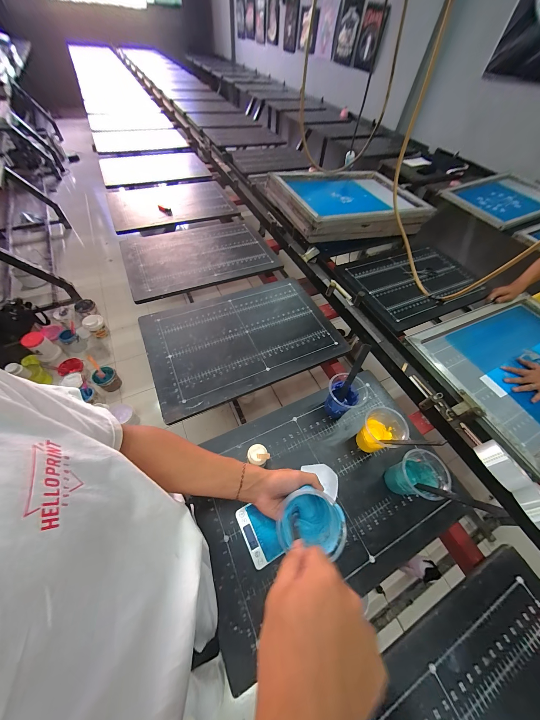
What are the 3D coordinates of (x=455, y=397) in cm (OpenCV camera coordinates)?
(51.6, 10.4, 64.9)

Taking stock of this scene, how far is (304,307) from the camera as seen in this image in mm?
833

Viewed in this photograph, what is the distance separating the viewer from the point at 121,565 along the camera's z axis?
0.234 m

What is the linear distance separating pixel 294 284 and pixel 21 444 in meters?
0.845

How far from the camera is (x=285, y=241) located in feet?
3.444

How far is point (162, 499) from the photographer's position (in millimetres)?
320

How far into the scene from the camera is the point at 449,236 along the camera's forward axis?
67.94 inches

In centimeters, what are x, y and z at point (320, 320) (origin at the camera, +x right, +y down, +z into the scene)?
(17.6, -13.7, 82.1)

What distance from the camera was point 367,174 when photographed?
3.759ft

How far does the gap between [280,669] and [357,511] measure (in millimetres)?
428

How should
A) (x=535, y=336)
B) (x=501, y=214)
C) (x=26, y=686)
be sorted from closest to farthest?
1. (x=26, y=686)
2. (x=535, y=336)
3. (x=501, y=214)

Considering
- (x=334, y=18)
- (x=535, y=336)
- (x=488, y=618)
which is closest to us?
(x=488, y=618)

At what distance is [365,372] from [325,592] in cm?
61.1

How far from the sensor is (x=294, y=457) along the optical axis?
568 millimetres

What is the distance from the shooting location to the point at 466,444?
0.587m

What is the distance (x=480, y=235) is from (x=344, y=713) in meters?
2.331

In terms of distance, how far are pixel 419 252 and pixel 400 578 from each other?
1.440 metres

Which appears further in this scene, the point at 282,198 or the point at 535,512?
the point at 282,198

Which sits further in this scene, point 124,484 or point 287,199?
point 287,199

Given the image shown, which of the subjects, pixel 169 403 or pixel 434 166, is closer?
pixel 169 403

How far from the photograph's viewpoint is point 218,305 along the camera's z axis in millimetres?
828

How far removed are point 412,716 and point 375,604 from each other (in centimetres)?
79.3

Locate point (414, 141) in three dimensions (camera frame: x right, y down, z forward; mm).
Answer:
(997, -1511, 1613)
